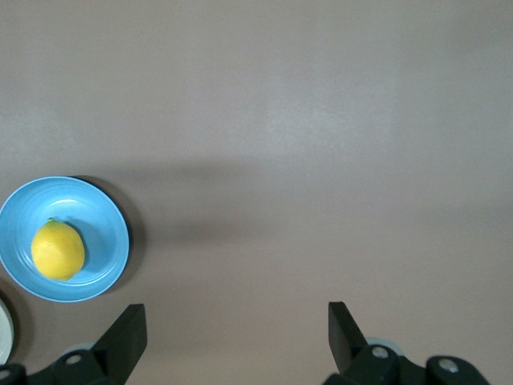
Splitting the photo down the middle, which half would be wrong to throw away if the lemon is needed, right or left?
left

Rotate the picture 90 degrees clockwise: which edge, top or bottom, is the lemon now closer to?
top

